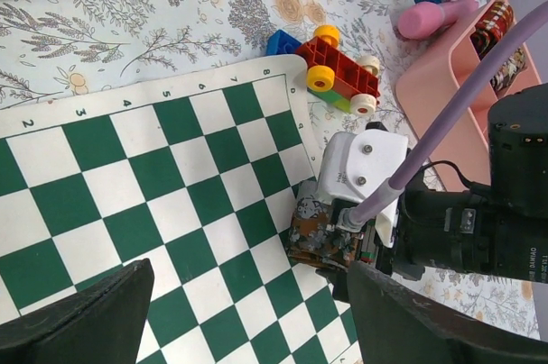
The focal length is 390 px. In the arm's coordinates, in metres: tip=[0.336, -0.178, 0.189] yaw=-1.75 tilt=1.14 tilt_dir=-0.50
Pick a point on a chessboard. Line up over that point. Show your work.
Chessboard: at (152, 170)
Going straight down, the gripper lands at: (118, 277)
Error right in the image: about 0.021 m
Error up in the image: about 0.086 m
Image right, in the arm's axes = (cos(yaw), sin(yaw)) = (cos(-1.75), sin(-1.75)) = (-0.178, -0.984)
Image up, in the arm's axes = (-sin(yaw), cos(yaw)) = (0.984, -0.178)
Move = error right * image right + error up * image up = 0.021 * (-0.178, -0.984) + 0.086 * (0.984, -0.178) = (0.081, -0.036) m
New position = tip + move = (0.336, -0.178) + (0.081, -0.036) = (0.417, -0.214) m
Length of the move = sqrt(0.081^2 + (-0.036)^2) = 0.089 m
Lined up already (within 0.02 m)? 0.089 >= 0.02, so no
